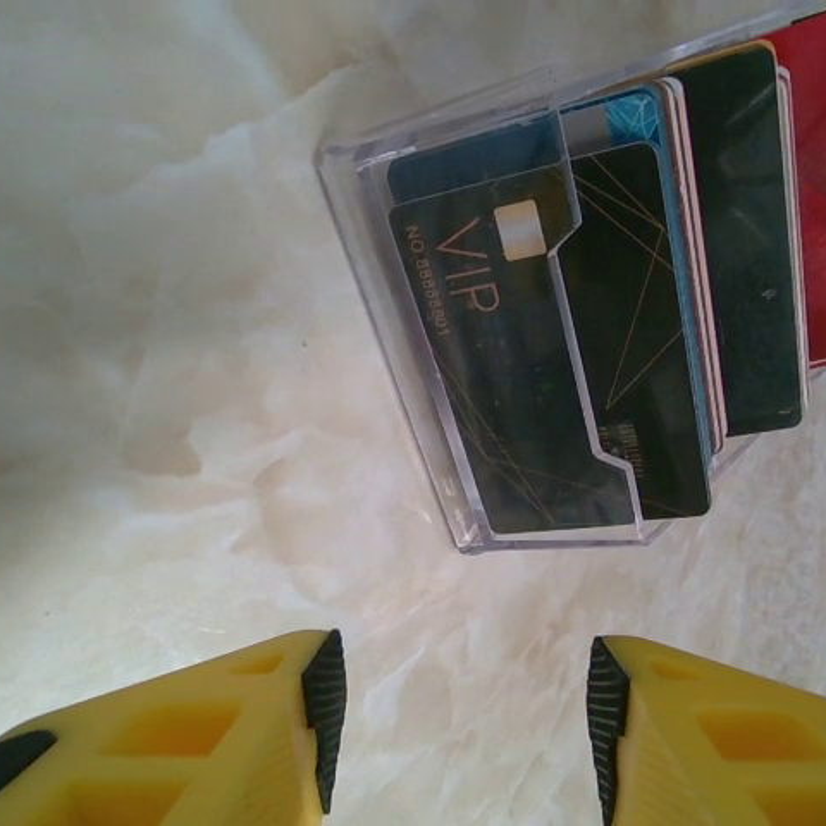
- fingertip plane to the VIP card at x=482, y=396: 7 centimetres
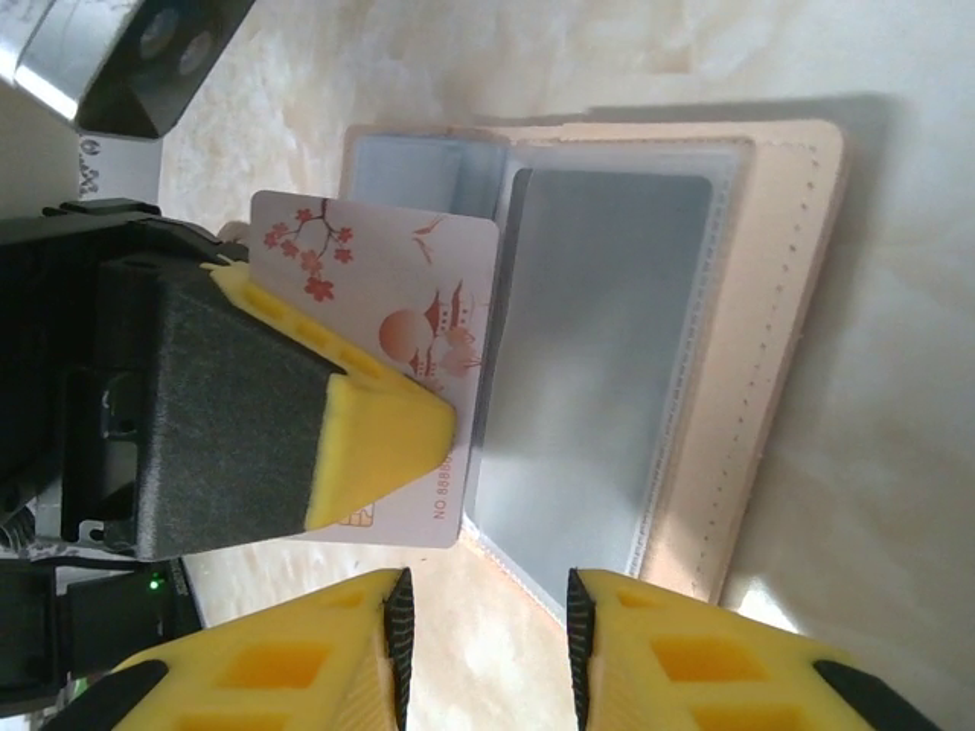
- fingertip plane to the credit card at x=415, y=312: 6 centimetres
